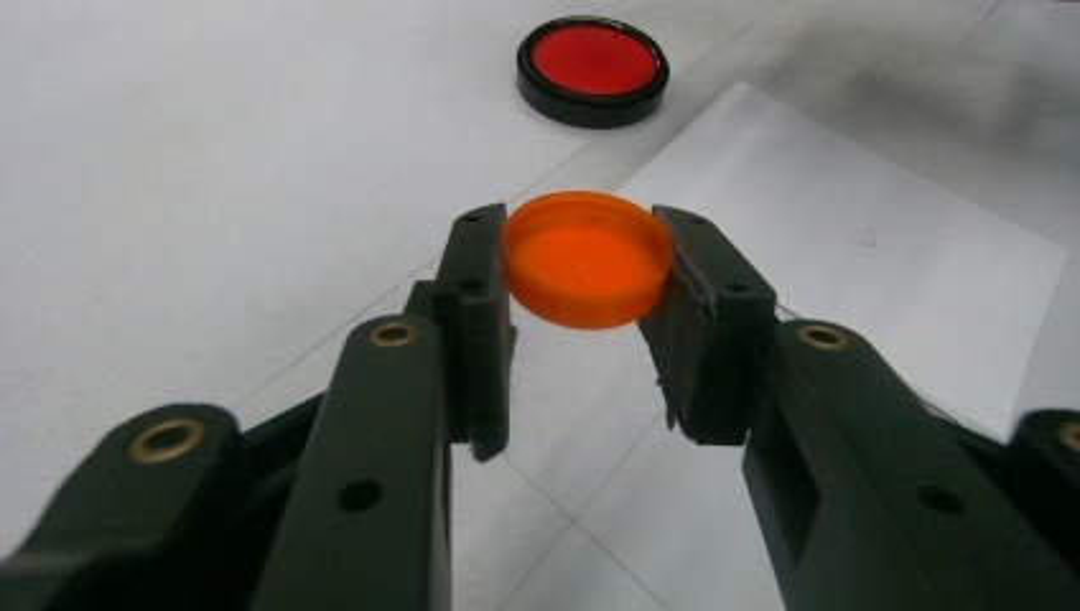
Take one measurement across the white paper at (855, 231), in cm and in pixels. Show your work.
True span ~ 15.0 cm
Edge pixels: (694, 125), (1030, 347)
Apparent span = sqrt((1030 - 694)**2 + (347 - 125)**2) = 403 px
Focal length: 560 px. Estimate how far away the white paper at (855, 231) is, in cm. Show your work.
Depth = focal length * true span / apparent span = 560 * 15.0 / 403 = 20.8 cm
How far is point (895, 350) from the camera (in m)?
0.19
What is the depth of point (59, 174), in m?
0.20
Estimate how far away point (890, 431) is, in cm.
6.2
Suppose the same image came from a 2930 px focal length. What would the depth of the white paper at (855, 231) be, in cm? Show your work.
Depth = focal length * true span / apparent span = 2930 * 15.0 / 403 = 109.1 cm
